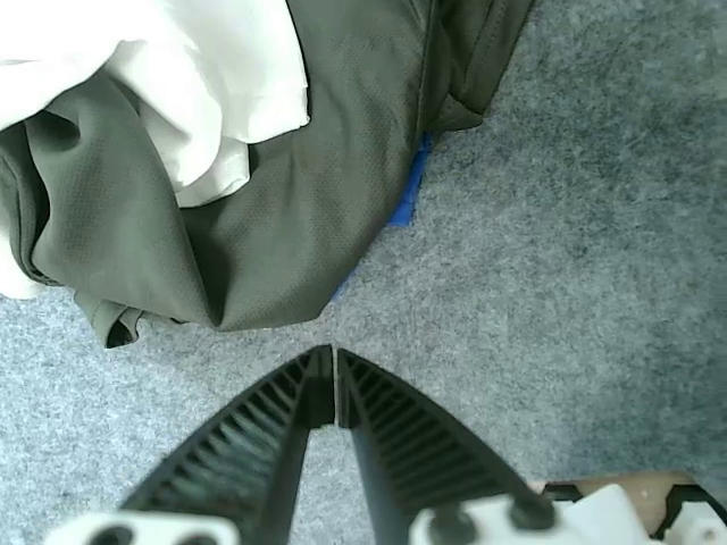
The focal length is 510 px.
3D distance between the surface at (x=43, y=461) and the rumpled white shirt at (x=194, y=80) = 27.1 centimeters.
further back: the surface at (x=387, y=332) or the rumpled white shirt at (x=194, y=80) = The surface at (x=387, y=332).
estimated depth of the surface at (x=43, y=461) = 31.5 centimeters.
